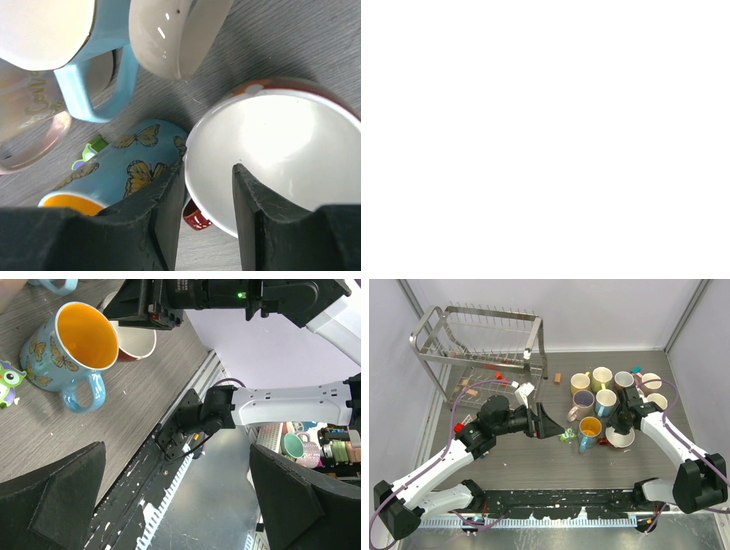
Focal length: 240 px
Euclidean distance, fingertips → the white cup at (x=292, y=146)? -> About 3.3 in.
